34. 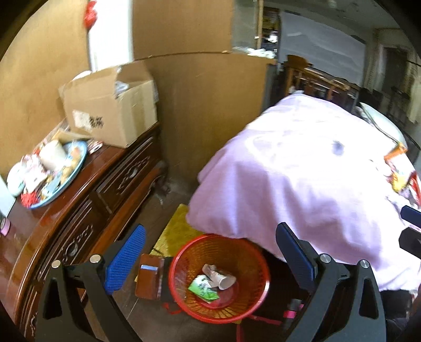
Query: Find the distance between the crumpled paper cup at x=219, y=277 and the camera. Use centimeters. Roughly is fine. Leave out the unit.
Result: 37
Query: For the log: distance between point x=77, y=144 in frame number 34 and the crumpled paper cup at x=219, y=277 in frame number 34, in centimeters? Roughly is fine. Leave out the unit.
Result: 63
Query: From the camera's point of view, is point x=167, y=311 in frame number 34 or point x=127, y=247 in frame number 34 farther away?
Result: point x=167, y=311 in frame number 34
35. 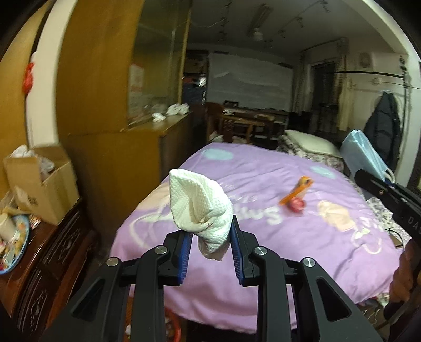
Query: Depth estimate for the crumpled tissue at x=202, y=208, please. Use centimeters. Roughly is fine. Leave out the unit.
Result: 9
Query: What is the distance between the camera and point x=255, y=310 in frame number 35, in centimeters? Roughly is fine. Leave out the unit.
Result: 21
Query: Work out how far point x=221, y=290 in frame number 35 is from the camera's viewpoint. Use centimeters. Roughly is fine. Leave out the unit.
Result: 24
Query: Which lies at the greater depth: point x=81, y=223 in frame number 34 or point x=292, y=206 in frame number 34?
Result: point x=81, y=223 in frame number 34
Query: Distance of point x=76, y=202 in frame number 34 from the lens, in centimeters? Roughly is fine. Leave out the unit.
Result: 32
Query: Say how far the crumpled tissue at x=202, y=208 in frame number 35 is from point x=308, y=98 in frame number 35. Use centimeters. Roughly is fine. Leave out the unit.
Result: 359
